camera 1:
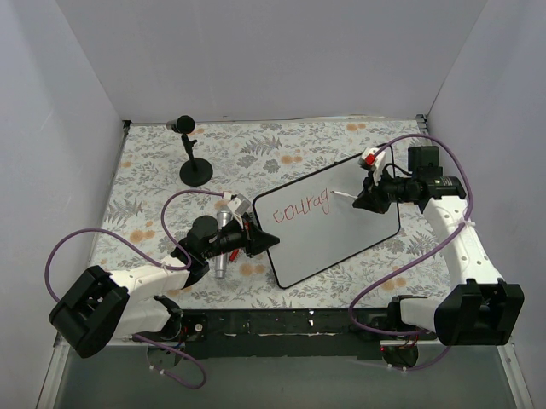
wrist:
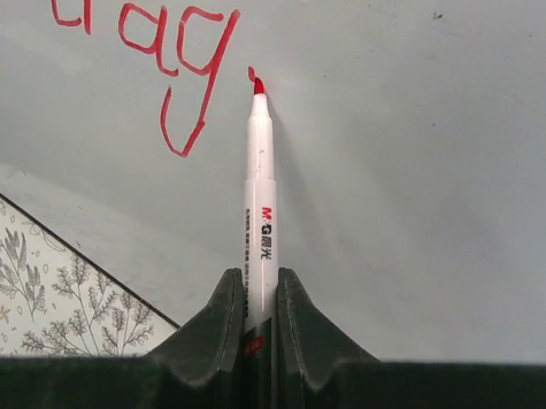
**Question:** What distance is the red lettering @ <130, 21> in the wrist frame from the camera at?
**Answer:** 15.6 cm from the camera.

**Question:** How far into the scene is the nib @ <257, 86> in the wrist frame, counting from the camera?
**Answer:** I'd say 14.3 cm.

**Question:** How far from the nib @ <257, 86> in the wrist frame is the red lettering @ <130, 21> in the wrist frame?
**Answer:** approx 5.3 cm

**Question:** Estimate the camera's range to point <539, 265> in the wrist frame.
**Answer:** Around 13.3 cm.

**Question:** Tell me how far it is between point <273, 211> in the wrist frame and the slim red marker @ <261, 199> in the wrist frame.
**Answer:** Estimated: 0.5 cm.

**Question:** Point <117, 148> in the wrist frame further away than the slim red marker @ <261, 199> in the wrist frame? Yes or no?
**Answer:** yes

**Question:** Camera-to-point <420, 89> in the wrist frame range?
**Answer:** Roughly 11.8 cm from the viewpoint.

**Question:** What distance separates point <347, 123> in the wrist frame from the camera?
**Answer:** 13.6 cm from the camera.

